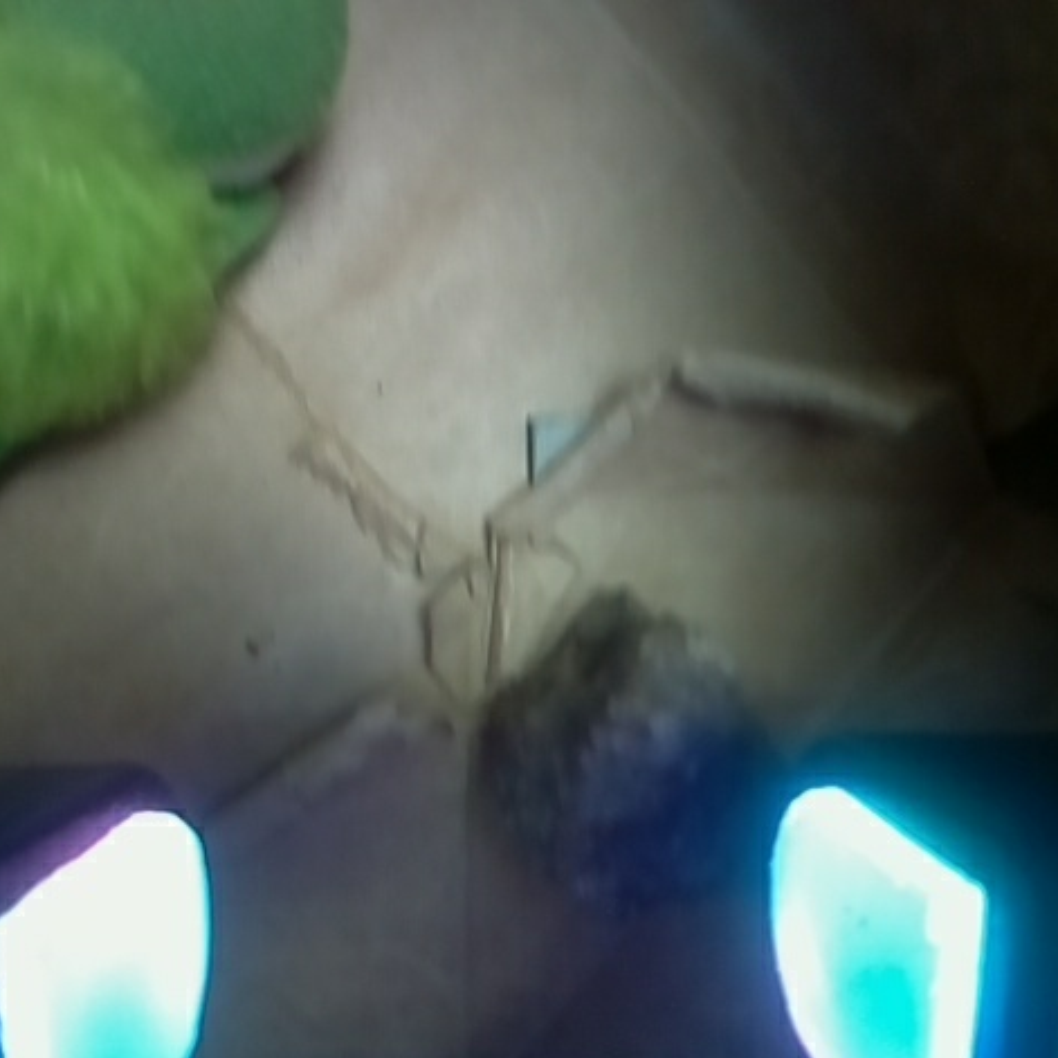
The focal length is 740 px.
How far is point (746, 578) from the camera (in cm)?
10.0
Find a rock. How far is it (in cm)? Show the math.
Location: (623, 762)
Edge pixels: (537, 668), (737, 868)
Span in pixels = √((737 - 537)² + (868 - 668)²) = 283 px
Actual span ≈ 3.5 cm
Distance = focal length · actual span / span in pixels = 740 · 3.5 / 283 = 9.2 cm
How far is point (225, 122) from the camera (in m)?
0.065
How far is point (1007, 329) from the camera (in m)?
0.098
